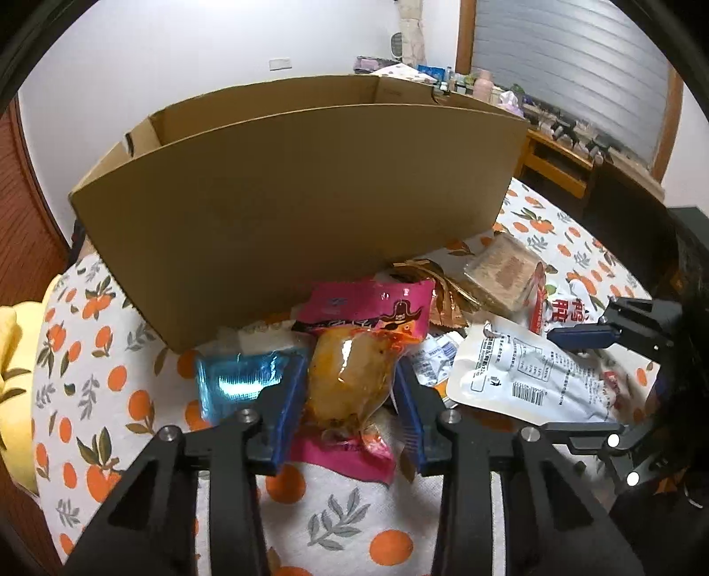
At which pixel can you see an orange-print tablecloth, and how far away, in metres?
(545, 222), 0.276 metres

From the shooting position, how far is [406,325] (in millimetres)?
136

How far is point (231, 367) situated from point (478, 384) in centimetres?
12.7

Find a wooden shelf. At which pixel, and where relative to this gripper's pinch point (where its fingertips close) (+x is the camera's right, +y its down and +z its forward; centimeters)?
(554, 164), offset (94.1, -64.2, 77.4)

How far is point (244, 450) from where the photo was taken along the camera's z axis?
63mm

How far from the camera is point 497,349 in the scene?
137 mm

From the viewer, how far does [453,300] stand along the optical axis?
16.8 cm

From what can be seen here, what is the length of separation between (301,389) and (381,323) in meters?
0.06

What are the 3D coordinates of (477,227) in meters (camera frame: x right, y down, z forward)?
(0.117, -0.062, 0.232)

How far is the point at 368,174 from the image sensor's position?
0.13 metres

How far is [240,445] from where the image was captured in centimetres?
6.2

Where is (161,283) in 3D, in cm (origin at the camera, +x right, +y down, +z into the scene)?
(-9.4, -0.5, 10.9)

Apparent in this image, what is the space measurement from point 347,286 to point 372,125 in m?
0.09

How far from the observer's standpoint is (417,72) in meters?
1.37

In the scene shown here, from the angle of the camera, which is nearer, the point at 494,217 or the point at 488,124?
the point at 488,124

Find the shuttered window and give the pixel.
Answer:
[576,67]

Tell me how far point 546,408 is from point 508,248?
5.26 inches

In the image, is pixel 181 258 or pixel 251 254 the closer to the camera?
pixel 181 258

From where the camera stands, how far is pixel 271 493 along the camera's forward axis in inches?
4.03

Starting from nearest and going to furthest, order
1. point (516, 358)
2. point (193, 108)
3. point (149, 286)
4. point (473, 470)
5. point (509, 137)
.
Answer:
point (473, 470) < point (149, 286) < point (516, 358) < point (509, 137) < point (193, 108)
